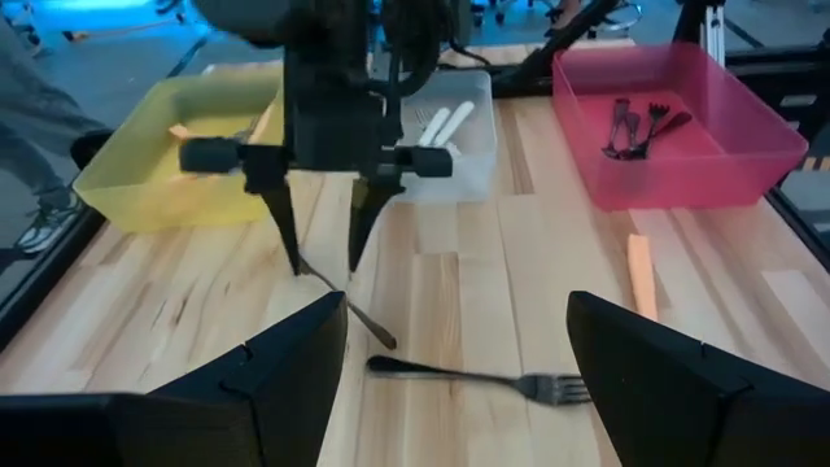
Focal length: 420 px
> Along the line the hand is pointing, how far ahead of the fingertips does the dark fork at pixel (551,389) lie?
6.1 in.
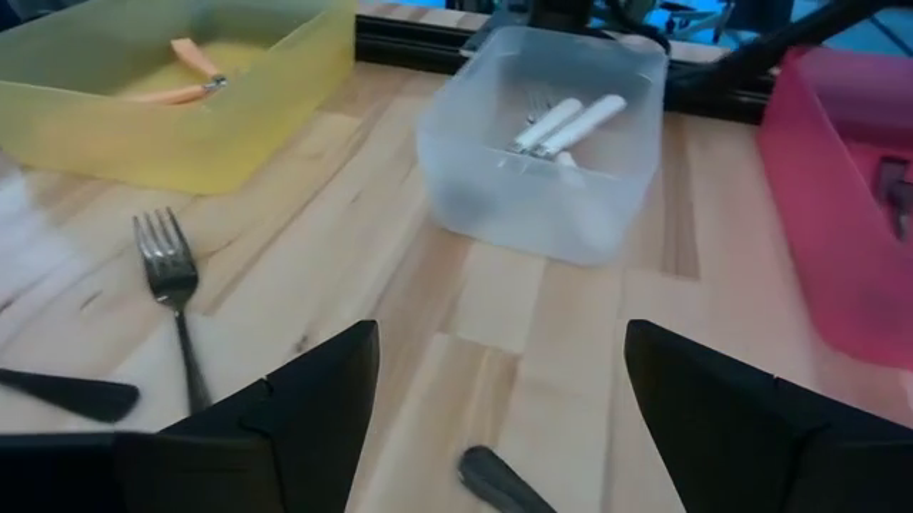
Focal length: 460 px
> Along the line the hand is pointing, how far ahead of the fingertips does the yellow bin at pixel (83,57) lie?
11.7 in.
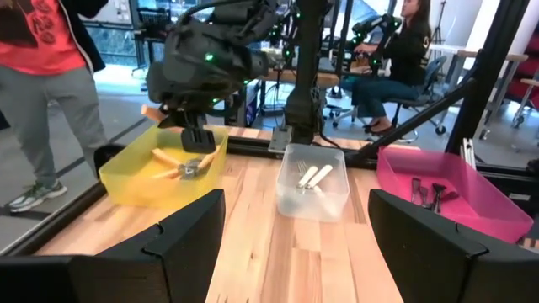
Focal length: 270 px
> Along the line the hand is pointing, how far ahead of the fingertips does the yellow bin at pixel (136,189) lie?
12.7 in.
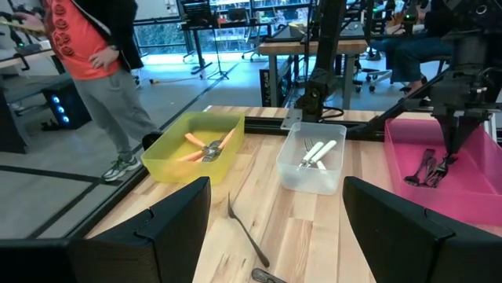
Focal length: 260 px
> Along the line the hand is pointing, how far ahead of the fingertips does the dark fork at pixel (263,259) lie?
8.3 in.
